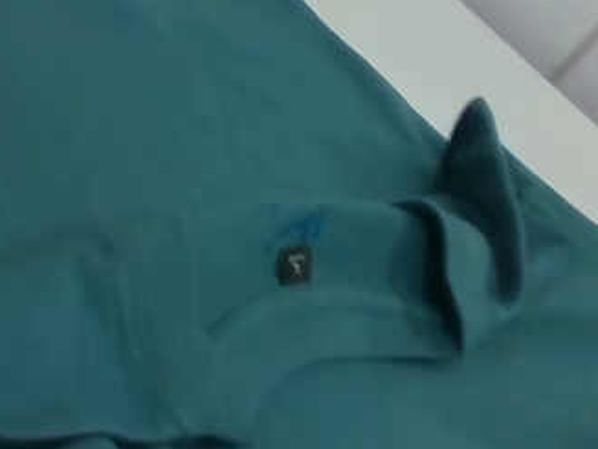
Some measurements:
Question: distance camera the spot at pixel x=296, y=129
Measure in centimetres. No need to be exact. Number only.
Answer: 56

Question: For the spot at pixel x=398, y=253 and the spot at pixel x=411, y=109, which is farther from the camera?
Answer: spot at pixel x=411, y=109

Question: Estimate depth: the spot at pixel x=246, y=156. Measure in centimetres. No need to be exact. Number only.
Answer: 51

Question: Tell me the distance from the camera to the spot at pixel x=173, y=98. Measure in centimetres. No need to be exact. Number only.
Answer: 51

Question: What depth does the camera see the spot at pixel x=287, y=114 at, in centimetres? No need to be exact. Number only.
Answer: 56

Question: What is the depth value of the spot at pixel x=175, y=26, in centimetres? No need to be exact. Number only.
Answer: 56

